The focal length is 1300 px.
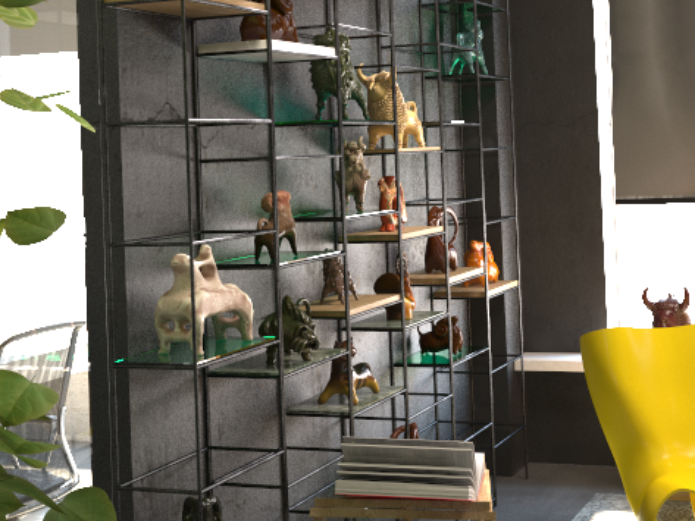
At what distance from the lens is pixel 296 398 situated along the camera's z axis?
15.6 feet

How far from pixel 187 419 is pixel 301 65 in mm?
1424

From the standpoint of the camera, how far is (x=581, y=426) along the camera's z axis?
6603mm

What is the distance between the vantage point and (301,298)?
4.49m

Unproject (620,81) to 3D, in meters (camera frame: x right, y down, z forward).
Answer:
(1.36, -0.89, 6.35)

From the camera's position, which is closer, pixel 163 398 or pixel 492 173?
pixel 163 398

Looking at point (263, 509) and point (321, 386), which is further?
point (321, 386)

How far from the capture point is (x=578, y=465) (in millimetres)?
6610

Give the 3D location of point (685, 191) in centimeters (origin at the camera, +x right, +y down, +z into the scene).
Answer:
(165, -33, 627)

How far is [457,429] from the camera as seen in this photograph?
20.7 ft

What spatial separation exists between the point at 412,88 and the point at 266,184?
4.78 ft

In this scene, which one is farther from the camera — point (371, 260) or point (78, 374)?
point (371, 260)

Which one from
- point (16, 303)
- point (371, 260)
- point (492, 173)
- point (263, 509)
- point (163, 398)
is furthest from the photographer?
point (492, 173)

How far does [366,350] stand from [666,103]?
208 cm

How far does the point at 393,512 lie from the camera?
3.89m

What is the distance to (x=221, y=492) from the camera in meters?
4.29

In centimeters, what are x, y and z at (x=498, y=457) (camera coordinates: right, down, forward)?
(75, 96, 649)

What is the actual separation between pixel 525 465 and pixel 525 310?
78 centimetres

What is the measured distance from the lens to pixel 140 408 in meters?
3.86

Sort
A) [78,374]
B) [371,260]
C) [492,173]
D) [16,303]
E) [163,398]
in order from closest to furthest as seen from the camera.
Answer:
[16,303] → [78,374] → [163,398] → [371,260] → [492,173]

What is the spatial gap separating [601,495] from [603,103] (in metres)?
1.93

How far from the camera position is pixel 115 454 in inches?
148

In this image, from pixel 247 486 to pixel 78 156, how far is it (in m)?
1.18
